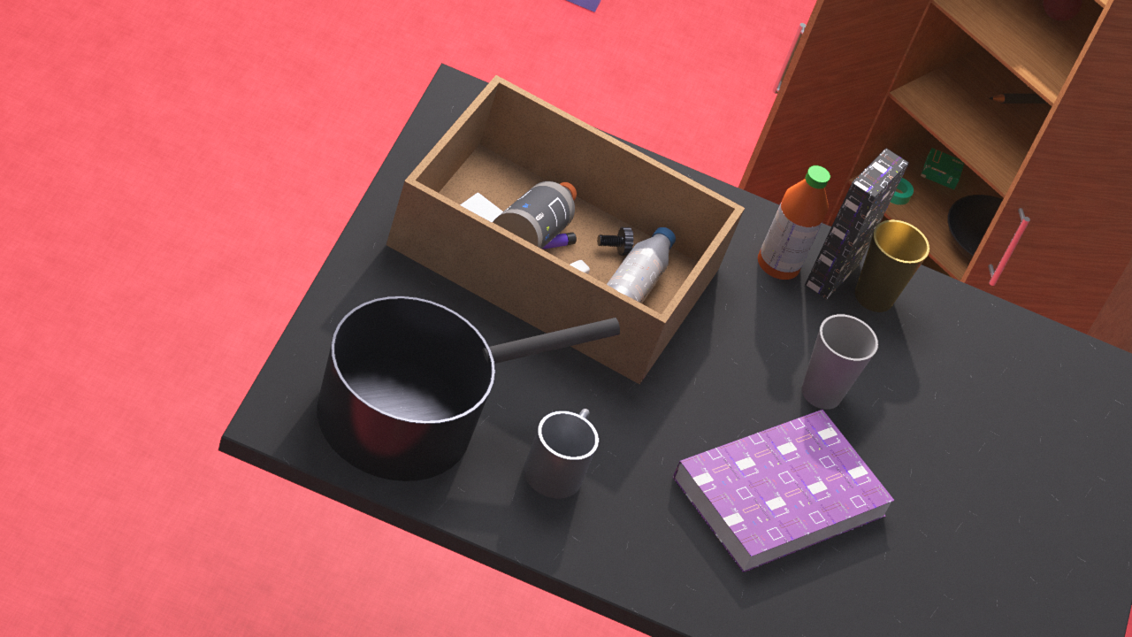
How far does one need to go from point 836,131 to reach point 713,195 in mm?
1239

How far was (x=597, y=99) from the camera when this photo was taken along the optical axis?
203.83 inches

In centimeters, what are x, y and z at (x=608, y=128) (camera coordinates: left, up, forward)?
(-8.1, 36.7, 512.8)

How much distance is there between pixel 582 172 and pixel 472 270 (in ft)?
0.830

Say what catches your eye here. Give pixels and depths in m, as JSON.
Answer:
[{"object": "bolt", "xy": [618, 241], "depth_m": 3.541}, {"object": "bottle", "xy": [644, 265], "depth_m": 3.478}]

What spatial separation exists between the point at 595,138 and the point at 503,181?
14.9 centimetres

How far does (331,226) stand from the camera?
476.6 cm

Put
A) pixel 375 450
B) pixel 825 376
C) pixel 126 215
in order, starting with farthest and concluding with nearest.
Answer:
pixel 126 215 > pixel 825 376 > pixel 375 450

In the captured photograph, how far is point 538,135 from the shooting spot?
140.85 inches

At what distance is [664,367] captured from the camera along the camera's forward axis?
11.296 ft

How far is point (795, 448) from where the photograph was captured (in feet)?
11.017

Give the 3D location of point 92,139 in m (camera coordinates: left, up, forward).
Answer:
(0.850, 0.321, 4.763)

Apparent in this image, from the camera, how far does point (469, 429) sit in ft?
10.485

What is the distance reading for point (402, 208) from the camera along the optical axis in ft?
11.191

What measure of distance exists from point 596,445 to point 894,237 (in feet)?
2.011

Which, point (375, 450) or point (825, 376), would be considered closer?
point (375, 450)

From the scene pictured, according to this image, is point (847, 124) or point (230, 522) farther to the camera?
point (847, 124)

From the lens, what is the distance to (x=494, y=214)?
3.481 m
